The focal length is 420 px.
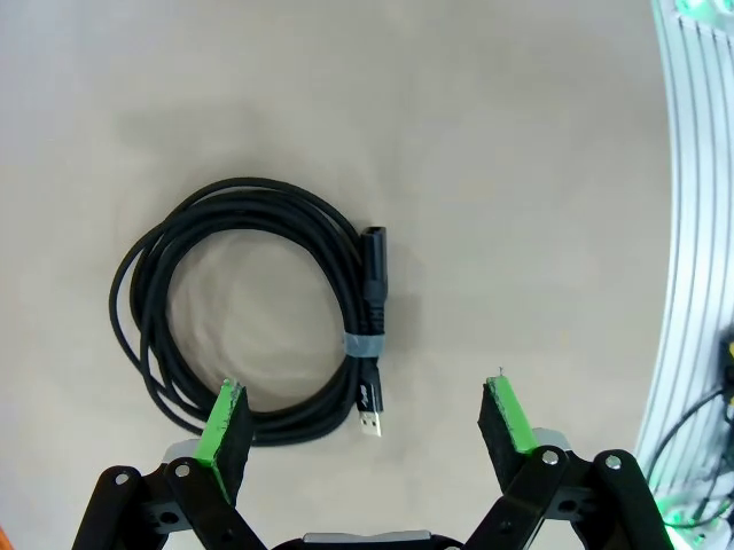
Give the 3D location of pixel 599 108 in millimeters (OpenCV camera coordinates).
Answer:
(126, -94, 187)

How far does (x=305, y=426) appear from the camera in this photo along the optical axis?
20.8 cm

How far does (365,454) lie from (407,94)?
0.196 meters

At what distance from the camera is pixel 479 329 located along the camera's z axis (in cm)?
21.1

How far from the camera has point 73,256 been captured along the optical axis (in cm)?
20.6

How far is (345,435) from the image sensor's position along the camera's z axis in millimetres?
224

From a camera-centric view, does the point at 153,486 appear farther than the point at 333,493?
No

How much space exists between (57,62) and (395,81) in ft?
0.694

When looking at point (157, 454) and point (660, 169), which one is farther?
point (157, 454)

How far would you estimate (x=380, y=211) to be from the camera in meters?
0.200

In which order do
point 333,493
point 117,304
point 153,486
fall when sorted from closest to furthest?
point 153,486
point 117,304
point 333,493

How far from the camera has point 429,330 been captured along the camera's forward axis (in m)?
0.211

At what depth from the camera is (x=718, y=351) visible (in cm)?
37.1

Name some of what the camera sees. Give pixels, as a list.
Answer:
- coiled cable [246, 309]

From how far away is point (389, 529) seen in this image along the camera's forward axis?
0.239 m

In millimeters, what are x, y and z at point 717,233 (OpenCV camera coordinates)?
(393, -55, 343)

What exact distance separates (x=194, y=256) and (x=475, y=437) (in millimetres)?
186

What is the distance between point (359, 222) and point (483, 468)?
163 mm
